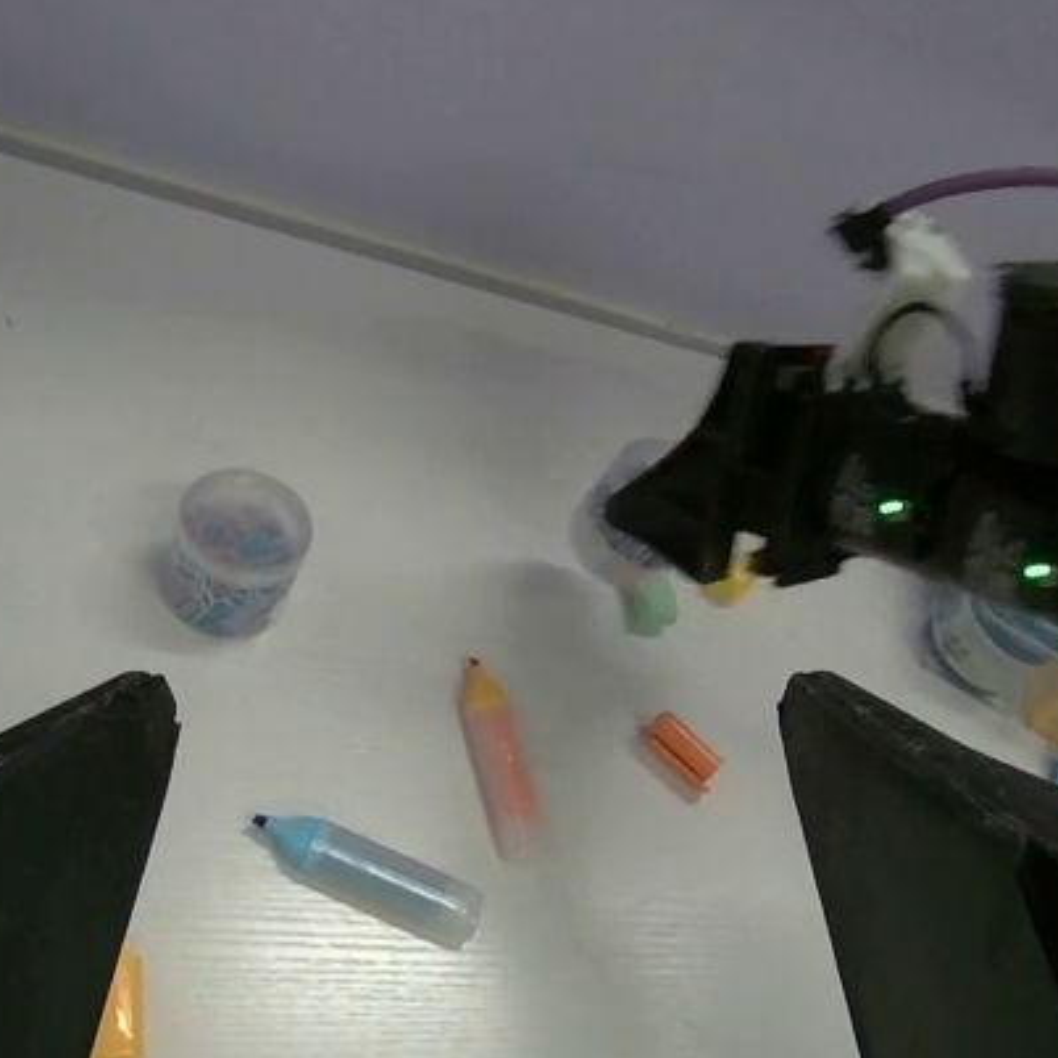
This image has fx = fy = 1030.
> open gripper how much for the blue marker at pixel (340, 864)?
Roughly 2.8 centimeters
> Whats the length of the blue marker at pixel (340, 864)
Roughly 9.9 centimeters
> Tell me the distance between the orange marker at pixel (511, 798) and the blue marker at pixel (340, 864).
Roughly 8.6 centimeters
